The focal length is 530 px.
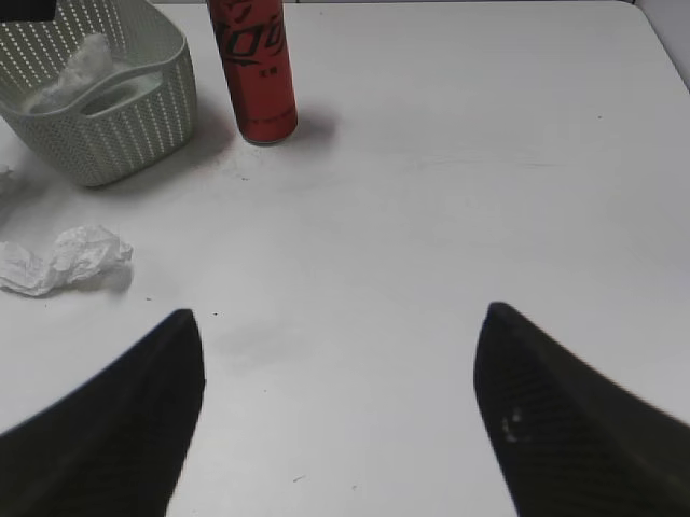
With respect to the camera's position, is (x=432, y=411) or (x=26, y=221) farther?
(x=26, y=221)

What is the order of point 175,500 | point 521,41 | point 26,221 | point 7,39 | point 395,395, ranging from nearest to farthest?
point 175,500
point 395,395
point 26,221
point 7,39
point 521,41

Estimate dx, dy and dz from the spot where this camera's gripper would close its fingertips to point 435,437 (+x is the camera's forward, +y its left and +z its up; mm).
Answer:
(189, -52, -91)

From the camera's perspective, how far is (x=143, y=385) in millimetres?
88

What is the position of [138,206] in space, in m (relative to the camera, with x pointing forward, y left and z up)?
(0.437, 0.172, 0.027)

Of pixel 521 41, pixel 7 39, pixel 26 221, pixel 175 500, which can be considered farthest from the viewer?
pixel 521 41

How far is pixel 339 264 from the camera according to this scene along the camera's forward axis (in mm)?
392

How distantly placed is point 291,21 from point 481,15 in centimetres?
21.4

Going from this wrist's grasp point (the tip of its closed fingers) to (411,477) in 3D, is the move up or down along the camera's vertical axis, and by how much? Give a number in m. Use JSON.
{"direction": "down", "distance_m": 0.108}

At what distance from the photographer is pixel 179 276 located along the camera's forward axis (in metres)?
0.39

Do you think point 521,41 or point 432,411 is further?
point 521,41

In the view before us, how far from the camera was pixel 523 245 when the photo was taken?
0.40 metres

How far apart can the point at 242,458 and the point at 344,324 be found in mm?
104

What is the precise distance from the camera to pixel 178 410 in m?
0.10

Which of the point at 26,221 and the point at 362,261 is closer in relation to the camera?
the point at 362,261

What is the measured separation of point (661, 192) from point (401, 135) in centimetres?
21.4

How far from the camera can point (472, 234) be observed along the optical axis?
1.323 ft

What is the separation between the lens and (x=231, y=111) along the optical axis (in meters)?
0.51

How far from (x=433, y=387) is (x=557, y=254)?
5.56 inches

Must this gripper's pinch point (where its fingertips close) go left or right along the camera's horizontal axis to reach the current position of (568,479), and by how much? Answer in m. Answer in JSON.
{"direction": "right", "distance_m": 0.035}

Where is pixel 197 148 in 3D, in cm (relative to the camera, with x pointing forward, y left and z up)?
(47.9, 13.5, 8.2)

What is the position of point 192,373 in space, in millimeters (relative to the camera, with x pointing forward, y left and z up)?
(112, 33, -28)

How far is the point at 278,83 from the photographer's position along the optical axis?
1.445ft

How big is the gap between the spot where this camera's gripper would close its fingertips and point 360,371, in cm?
22.5

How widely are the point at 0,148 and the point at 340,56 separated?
33.8cm

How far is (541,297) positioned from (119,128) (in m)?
0.34

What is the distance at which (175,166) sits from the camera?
46.5cm
